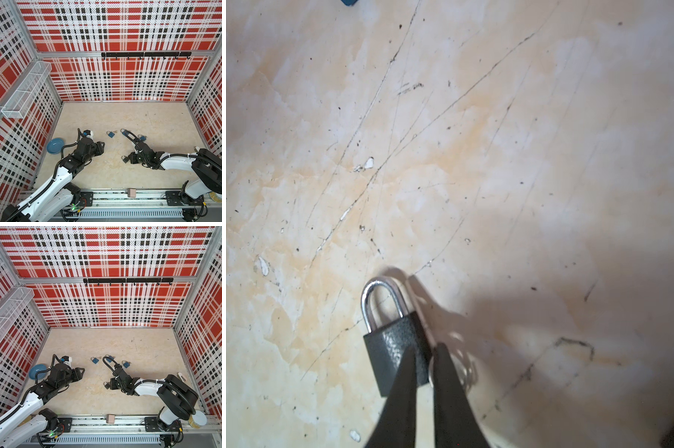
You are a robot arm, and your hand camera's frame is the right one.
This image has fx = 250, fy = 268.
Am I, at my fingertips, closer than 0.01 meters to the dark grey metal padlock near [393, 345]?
no
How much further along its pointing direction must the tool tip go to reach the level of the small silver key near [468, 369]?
Roughly 0.009 meters.
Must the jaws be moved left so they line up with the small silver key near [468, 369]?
no
